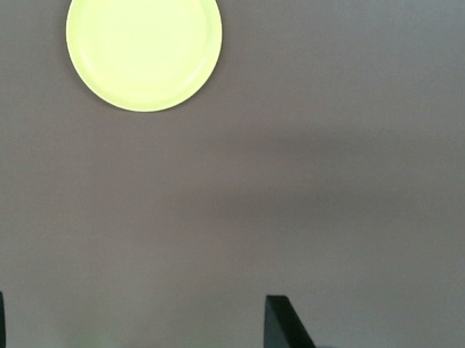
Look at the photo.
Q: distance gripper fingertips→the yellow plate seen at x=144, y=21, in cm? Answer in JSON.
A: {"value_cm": 42.3}
